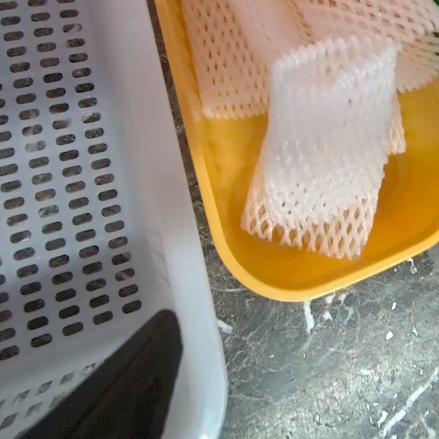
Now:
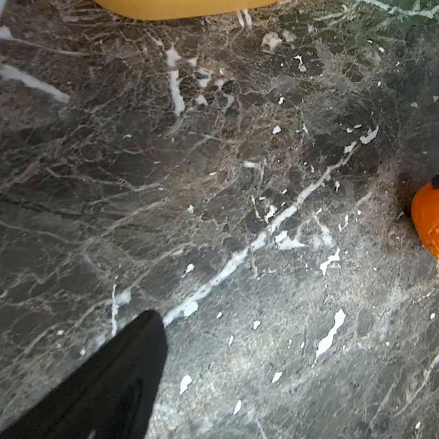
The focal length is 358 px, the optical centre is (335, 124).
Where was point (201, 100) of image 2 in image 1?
[327, 315]
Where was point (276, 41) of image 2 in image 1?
hidden
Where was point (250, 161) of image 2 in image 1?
[366, 369]
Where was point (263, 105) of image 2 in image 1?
[378, 313]
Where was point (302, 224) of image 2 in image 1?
[410, 428]
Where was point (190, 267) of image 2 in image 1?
out of view
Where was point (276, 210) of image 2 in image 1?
[387, 415]
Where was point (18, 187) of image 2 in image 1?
hidden
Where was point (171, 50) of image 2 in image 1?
hidden
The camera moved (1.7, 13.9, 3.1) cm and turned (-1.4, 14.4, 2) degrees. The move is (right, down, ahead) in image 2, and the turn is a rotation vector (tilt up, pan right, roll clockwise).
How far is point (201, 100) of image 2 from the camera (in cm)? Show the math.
Same point in image 1: (327, 315)
Lens distortion: small, but non-square pixels can throw off triangulation
Estimated depth: about 22.3 cm
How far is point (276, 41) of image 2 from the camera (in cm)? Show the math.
Same point in image 1: hidden, so can't triangulate
Estimated depth: about 25.5 cm
